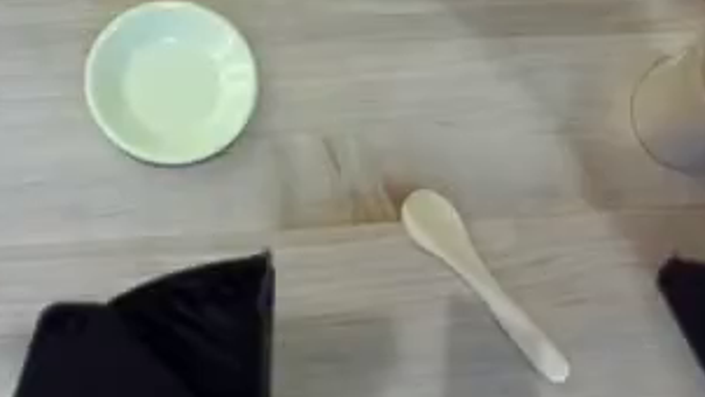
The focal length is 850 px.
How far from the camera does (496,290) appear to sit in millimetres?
408

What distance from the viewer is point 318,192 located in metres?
0.406

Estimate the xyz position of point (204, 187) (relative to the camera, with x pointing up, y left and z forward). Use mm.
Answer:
(5, 70, 396)

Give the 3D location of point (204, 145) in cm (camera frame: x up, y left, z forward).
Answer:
(2.4, 6.9, 39.3)

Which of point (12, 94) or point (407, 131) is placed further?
point (407, 131)

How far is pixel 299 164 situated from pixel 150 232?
78 mm

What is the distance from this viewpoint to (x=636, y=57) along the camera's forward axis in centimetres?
45.4

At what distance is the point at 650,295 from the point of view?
42.6 cm

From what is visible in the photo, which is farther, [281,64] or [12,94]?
[281,64]

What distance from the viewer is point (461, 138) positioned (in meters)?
0.426

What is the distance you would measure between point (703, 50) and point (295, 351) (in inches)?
8.92

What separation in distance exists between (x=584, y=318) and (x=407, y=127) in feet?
0.411

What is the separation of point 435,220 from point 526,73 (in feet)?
0.306

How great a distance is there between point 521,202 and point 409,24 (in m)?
0.105

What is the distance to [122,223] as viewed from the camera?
15.15 inches

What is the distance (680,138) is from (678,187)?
0.033 m

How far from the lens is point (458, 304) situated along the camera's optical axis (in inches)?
16.03

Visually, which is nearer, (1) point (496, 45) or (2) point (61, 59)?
(2) point (61, 59)

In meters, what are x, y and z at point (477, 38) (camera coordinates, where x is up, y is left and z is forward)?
(0.081, -0.062, 0.439)

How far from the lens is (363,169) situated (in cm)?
41.3

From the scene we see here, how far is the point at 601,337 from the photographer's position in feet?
1.371
